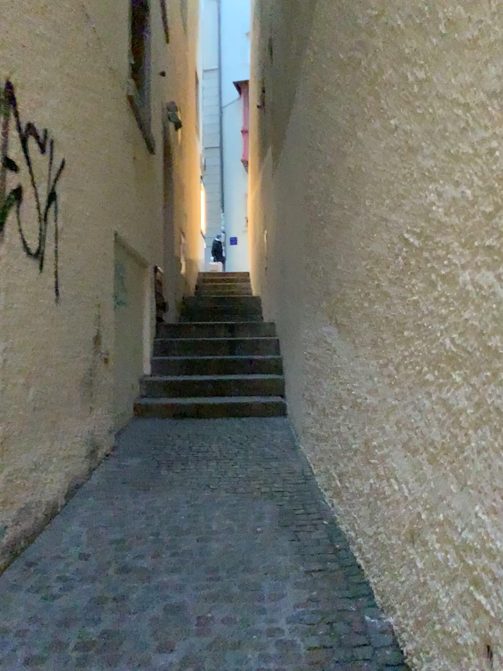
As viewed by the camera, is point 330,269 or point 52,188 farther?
point 52,188

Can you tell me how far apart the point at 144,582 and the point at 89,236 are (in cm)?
213

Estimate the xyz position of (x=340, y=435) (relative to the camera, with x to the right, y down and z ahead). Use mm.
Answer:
(368, 437, 2268)

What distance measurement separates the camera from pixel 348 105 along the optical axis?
206 centimetres

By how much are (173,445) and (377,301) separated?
100 inches

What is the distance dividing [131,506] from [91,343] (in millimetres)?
1222

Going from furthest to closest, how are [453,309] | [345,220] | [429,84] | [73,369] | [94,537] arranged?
1. [73,369]
2. [94,537]
3. [345,220]
4. [429,84]
5. [453,309]

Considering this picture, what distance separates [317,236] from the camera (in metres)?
2.83

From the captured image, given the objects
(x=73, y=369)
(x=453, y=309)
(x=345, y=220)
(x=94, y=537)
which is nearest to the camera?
(x=453, y=309)

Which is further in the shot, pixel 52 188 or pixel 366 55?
pixel 52 188

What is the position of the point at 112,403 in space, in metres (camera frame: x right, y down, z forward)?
(-1.03, 0.57, 4.16)

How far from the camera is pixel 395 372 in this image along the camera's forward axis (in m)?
1.50

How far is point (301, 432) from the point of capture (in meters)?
3.72

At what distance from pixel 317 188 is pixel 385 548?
1.80 meters

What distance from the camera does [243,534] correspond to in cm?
231

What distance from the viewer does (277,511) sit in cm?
257

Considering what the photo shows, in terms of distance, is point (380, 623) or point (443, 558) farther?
point (380, 623)

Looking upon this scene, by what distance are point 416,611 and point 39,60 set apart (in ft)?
8.24

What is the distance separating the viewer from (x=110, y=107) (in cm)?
387

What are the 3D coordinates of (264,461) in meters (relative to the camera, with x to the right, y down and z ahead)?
(0.09, 0.82, 3.44)

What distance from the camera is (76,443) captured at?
3043mm

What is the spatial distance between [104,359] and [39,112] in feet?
6.02

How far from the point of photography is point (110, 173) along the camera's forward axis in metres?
3.93
